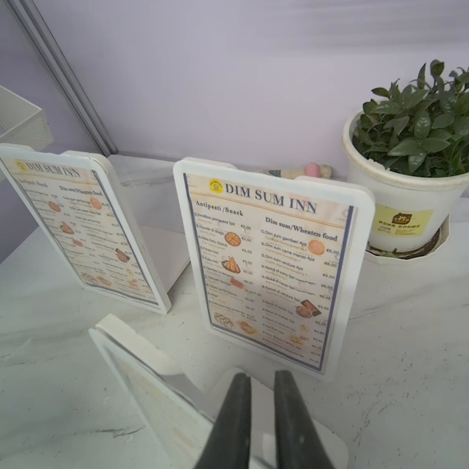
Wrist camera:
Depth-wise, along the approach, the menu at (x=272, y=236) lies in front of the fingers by fourteen centimetres.
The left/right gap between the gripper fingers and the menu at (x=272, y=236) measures one centimetre right.
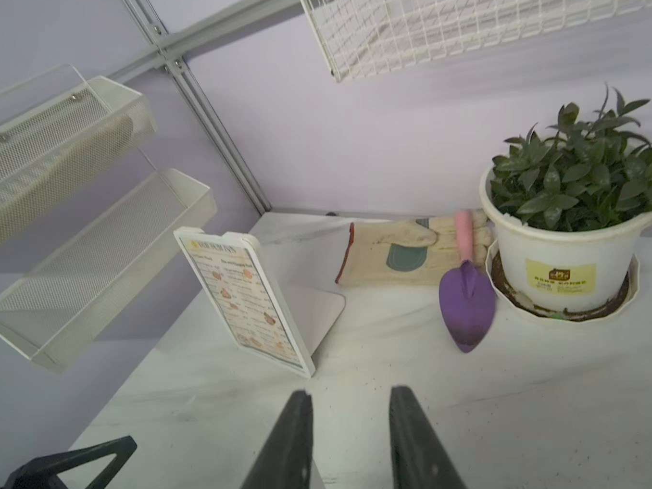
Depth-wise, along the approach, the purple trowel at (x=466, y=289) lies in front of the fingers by twenty-nine centimetres.
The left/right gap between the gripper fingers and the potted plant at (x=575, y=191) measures twenty centimetres right.
